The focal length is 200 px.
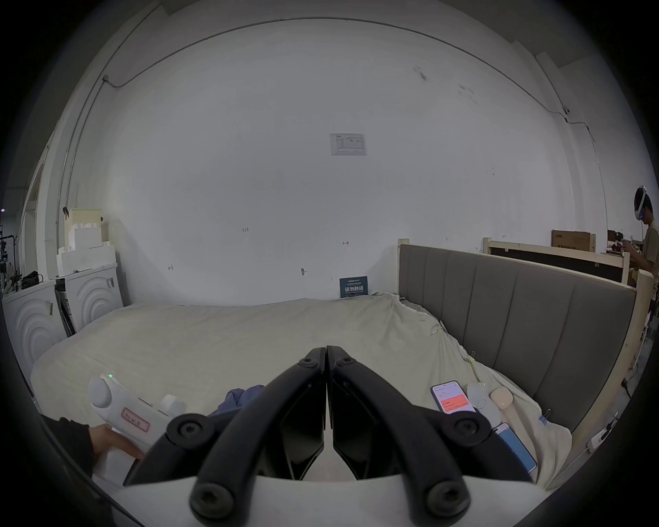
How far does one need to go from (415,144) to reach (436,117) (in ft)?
1.23

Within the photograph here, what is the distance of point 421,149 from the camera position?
3.662ft

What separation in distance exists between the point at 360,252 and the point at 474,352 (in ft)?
2.82

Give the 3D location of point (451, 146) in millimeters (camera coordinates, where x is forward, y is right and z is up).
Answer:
(1119, 921, 895)

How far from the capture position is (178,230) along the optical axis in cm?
107.5

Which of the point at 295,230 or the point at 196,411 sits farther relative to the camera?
the point at 295,230

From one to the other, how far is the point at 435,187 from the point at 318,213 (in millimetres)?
838

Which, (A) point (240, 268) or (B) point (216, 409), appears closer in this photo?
(B) point (216, 409)

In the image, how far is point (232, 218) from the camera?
3.614ft

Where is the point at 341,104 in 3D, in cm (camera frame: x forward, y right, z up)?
(103.0, 7.6, 107.9)

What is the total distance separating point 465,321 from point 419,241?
31.29 inches

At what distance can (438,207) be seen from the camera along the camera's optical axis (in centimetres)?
118.7

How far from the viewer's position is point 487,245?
1231 mm

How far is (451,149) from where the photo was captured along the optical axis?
112.4 centimetres

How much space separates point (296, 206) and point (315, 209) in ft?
0.38

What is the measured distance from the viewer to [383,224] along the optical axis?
1180mm

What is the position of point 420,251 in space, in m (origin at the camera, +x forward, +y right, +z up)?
(0.858, 0.426, 0.060)

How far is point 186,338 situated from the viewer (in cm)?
65.1

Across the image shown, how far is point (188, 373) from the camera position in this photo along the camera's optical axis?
1.454 feet

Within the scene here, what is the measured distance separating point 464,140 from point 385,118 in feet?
2.32
